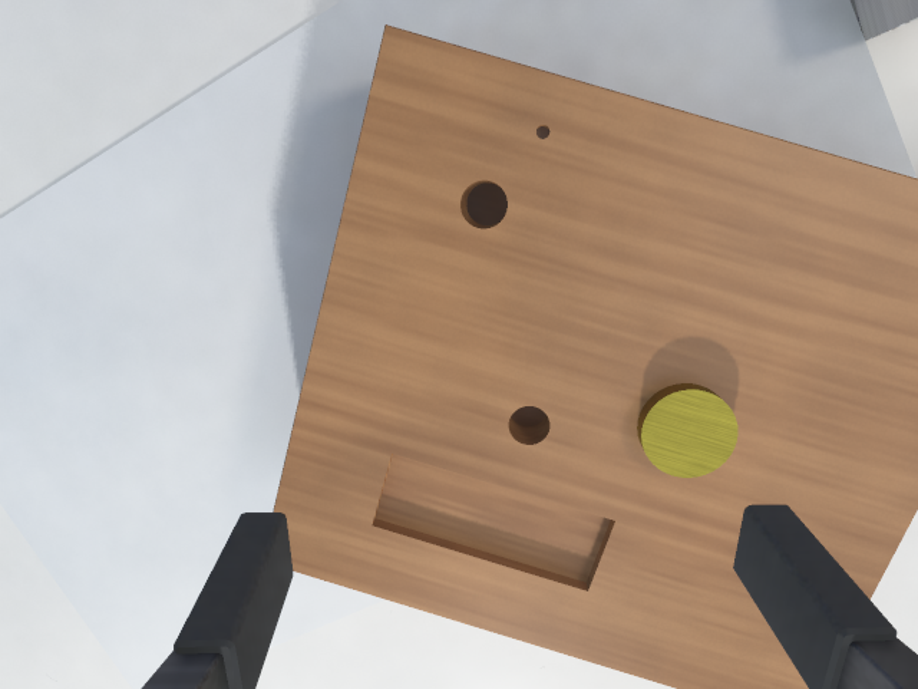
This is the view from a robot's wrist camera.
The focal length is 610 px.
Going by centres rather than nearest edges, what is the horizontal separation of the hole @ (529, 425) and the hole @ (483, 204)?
7.4 centimetres
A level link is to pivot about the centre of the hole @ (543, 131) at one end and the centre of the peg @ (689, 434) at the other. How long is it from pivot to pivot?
10.4 centimetres
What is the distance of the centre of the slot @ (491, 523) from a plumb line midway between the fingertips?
5.8 centimetres
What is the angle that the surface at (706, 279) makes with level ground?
0 degrees
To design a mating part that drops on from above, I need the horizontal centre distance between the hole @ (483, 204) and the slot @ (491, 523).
10.9 centimetres
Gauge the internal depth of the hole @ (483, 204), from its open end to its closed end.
2.6 centimetres
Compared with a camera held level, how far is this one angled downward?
76 degrees
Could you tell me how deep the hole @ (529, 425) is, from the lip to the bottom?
1.7 centimetres
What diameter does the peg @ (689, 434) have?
3.0 centimetres
